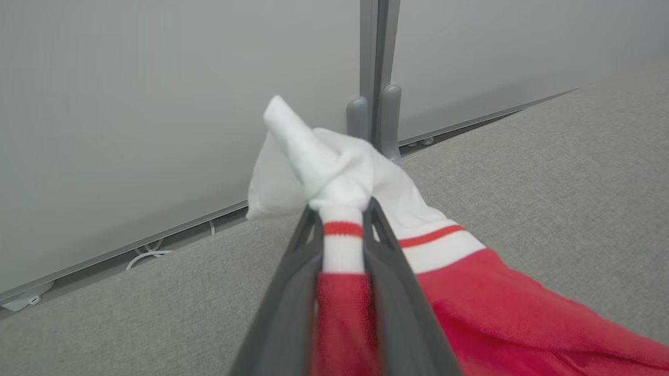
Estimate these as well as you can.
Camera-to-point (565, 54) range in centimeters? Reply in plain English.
Roughly 56.3 cm from the viewpoint.
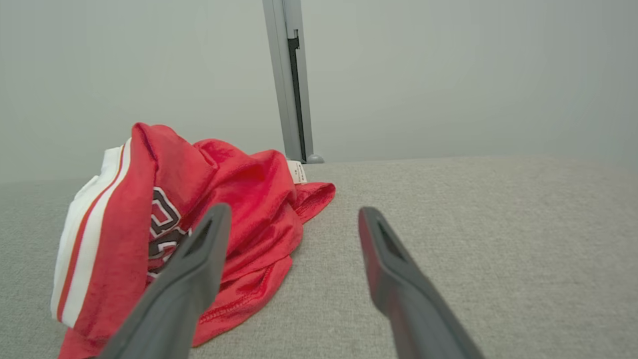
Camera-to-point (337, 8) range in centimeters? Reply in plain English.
Roughly 57.9 cm from the viewpoint.
